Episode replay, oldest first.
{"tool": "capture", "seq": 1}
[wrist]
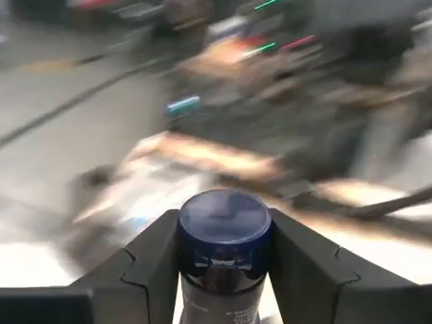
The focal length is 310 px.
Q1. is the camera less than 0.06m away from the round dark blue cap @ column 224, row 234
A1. no

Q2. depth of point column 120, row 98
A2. about 3.39m

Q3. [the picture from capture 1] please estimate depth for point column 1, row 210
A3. about 1.61m

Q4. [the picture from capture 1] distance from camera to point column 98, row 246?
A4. about 0.47m

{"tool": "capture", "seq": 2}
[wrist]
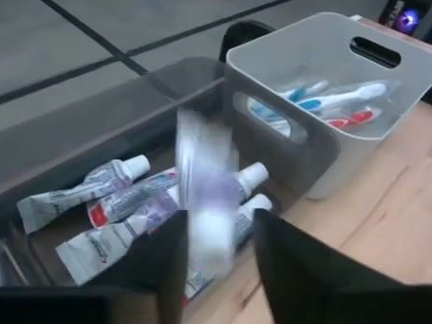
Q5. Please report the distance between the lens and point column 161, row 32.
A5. about 2.25m

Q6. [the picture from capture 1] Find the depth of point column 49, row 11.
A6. about 4.17m

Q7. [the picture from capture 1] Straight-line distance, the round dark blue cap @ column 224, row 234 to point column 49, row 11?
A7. about 5.17m

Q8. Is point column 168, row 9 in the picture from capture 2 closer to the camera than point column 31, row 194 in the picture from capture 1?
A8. no

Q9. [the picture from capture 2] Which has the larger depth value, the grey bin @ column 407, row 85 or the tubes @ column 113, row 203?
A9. the grey bin

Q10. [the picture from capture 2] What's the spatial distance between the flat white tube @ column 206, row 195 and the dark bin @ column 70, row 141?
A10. about 0.14m

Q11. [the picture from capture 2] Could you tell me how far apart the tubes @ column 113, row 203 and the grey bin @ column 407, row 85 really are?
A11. about 0.30m

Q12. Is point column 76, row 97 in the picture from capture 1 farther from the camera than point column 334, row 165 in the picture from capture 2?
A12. yes

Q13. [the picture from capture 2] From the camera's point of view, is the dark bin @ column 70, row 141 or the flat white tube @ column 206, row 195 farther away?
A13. the dark bin

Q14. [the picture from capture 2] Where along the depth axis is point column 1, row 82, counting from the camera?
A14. about 1.61m

